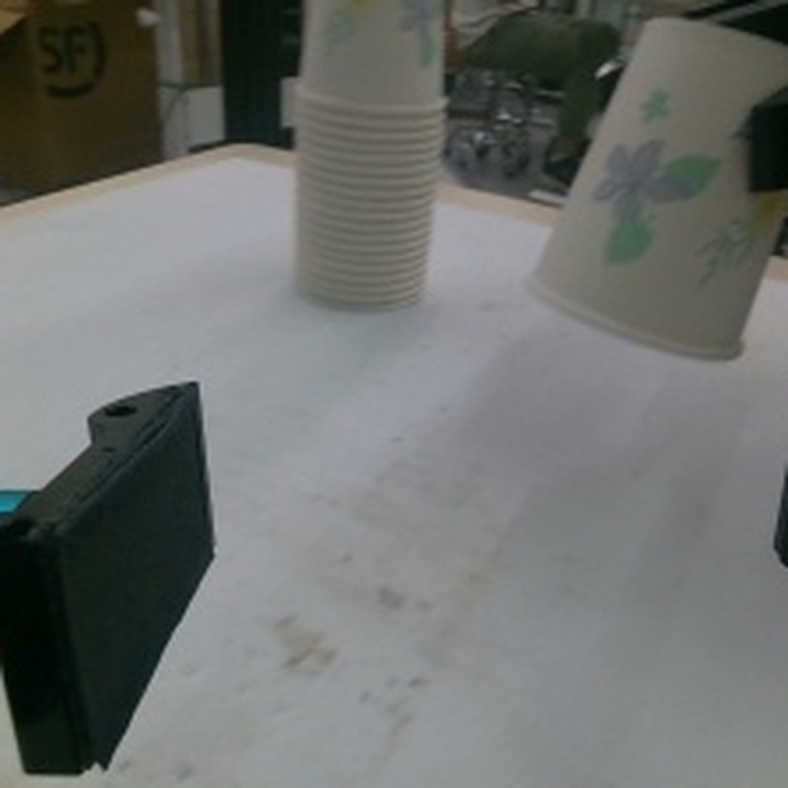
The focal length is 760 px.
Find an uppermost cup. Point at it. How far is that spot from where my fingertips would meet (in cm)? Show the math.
Where the fingertips would meet: pixel (492, 470), depth ≈ 11.4 cm
Uppermost cup: pixel (372, 40), depth ≈ 32.9 cm
Ahead = object depth - fingertip depth = 32.9 - 11.4 = 21.5 cm
Right of the fingertips ≈ -3.3 cm
Down from the fingertips ≈ -17.2 cm
Straight-line distance = √(ahead² + right² + down²) = √(21.5² + (-3.3)² + (-17.2)²) = 27.7 cm
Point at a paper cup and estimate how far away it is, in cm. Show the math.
Pixel: (656, 253)
Edge pixels: (590, 154), (783, 216)
Span in pixels = √((783 - 590)² + (216 - 154)²) = 203 px
True span ≈ 5.6 cm
Distance = focal length × true span / span in pixels = 760 × 5.6 / 203 = 21.0 cm
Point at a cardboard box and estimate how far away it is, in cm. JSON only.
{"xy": [68, 64], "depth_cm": 220.7}
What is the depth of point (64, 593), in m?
0.07
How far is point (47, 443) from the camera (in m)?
0.27
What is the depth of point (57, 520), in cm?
6.7
